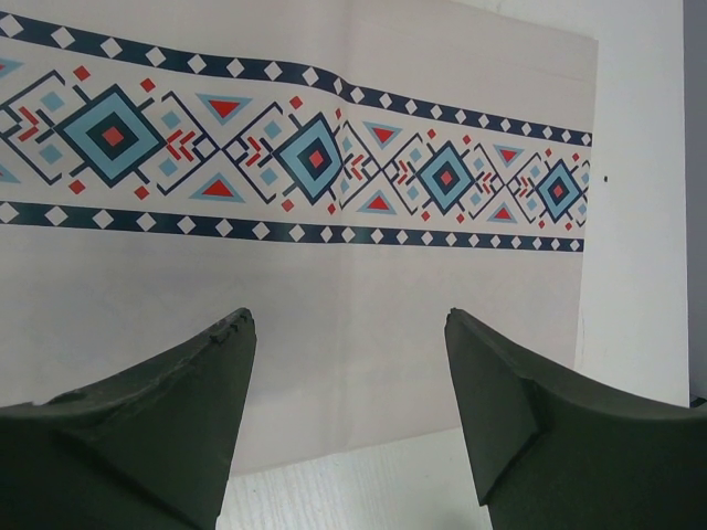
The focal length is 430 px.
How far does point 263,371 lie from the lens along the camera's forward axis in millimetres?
239

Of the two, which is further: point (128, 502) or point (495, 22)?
point (495, 22)

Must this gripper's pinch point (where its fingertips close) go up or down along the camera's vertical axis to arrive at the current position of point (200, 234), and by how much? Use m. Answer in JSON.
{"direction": "up", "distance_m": 0.035}

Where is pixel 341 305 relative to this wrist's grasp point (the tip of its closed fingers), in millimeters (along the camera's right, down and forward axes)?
(-6, 4, 104)

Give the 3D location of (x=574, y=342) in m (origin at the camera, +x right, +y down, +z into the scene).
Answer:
(0.173, 0.059, 0.336)

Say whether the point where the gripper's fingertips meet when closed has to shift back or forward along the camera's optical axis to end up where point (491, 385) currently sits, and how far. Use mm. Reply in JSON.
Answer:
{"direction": "back", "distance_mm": 46}

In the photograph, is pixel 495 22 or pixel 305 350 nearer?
pixel 305 350

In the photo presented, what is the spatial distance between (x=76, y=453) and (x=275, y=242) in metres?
0.183

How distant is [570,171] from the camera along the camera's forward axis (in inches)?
12.36

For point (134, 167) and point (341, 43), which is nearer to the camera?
point (134, 167)

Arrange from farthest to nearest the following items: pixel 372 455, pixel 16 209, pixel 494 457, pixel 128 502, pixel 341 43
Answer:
pixel 372 455
pixel 341 43
pixel 16 209
pixel 494 457
pixel 128 502

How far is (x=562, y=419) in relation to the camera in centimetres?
6.8

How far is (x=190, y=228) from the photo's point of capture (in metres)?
0.216

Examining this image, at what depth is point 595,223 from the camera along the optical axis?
1.087 feet

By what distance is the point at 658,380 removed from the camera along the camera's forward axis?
38.5 centimetres

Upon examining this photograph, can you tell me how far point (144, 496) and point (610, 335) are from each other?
1.224 ft

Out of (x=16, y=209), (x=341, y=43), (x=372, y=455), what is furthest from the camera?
(x=372, y=455)

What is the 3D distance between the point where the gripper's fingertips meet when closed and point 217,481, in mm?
64

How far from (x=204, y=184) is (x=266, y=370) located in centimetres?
10.5

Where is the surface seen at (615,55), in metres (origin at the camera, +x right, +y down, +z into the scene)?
(0.197, -0.160, 0.321)

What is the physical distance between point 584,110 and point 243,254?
0.267 m

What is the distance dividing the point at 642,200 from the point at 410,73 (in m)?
0.234

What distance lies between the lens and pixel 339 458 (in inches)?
10.39

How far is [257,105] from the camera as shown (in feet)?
0.729

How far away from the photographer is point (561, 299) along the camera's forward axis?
32.5 cm

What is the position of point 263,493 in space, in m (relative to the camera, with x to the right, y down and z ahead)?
(-0.053, 0.130, 0.247)

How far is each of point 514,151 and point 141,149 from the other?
229 mm
